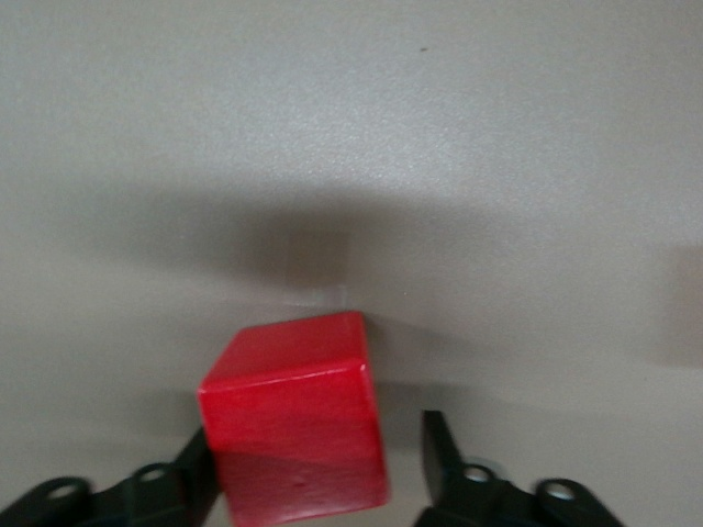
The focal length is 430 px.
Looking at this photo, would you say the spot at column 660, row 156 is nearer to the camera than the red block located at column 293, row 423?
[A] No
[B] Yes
A
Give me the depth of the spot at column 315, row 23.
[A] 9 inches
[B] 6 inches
B
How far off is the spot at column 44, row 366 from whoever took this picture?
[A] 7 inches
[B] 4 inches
A
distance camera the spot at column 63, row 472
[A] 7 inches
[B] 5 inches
A
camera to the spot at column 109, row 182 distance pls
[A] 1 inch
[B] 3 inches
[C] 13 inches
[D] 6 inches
D
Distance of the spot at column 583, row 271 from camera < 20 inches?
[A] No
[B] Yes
B
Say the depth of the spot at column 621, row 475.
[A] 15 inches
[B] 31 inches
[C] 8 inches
C
